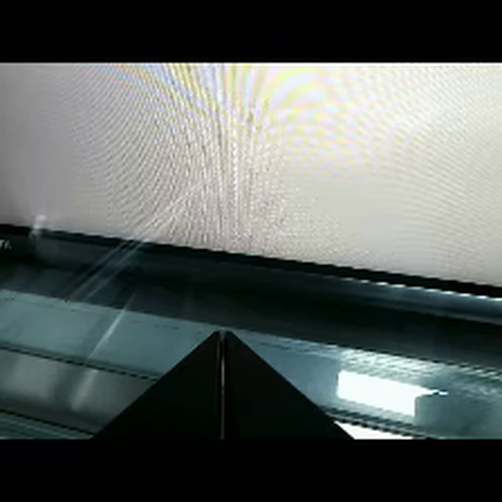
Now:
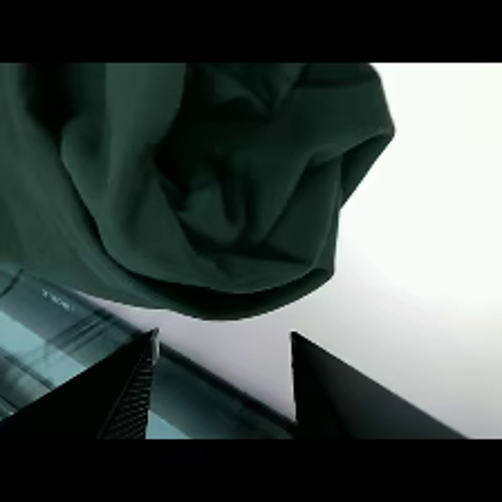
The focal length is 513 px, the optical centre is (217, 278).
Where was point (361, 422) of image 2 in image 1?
on the gripper
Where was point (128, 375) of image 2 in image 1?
on the gripper
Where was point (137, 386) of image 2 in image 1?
on the gripper
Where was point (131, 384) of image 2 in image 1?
on the gripper
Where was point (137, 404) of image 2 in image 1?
on the gripper
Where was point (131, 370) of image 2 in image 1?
on the gripper
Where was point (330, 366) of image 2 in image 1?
on the gripper
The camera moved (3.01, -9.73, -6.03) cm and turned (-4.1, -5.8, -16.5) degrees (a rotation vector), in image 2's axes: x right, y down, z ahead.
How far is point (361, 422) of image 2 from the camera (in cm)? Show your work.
In image 1: it moves with the camera, so can't triangulate
Estimated depth ~ 12.8 cm
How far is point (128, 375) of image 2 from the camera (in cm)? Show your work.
In image 1: it moves with the camera, so can't triangulate
Estimated depth ~ 15.7 cm
